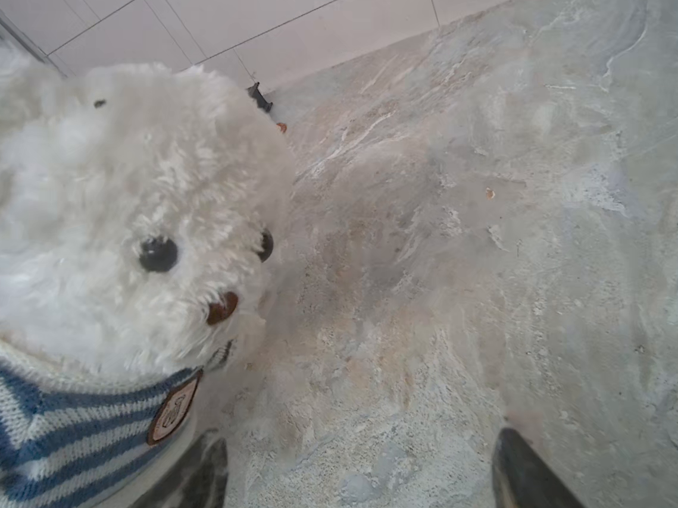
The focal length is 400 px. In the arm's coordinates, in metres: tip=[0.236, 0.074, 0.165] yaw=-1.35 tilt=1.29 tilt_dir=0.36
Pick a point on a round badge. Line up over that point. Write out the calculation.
Round badge: at (174, 408)
Going straight down, the gripper lands: below the picture
Gap right in the picture ≈ -0.111 m
Gap up in the picture ≈ 0.048 m
Picture right, in the arm's axes = (cos(yaw), sin(yaw)) = (cos(-1.35), sin(-1.35)) = (0.219, -0.976)
Picture up, in the arm's axes = (-sin(yaw), cos(yaw)) = (0.976, 0.219)
Move = gap right × picture right + gap up × picture up = -0.111 × (0.219, -0.976) + 0.048 × (0.976, 0.219) = (0.023, 0.119) m
New position = tip + move = (0.236, 0.074) + (0.023, 0.119) = (0.259, 0.193) m
Length of the move = √(0.023² + 0.119²) = 0.121 m
Lined up before the move (within 0.02 m)? 0.121 ≥ 0.02, so no
